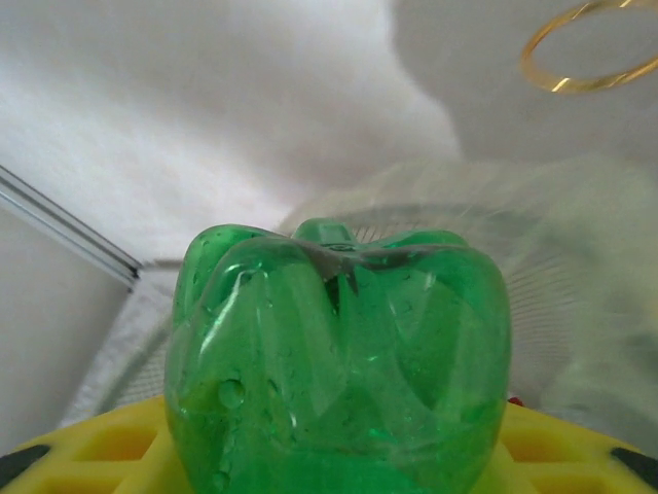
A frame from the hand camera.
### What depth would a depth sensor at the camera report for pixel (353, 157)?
37.4 cm.

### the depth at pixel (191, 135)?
40.2 cm.

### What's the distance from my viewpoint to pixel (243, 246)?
6.7 cm.

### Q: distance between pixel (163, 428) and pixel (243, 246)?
3.5 cm.

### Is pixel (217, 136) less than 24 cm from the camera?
Nope.

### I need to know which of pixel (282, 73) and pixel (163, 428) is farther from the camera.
Pixel (282, 73).

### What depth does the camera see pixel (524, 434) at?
7.0 cm.

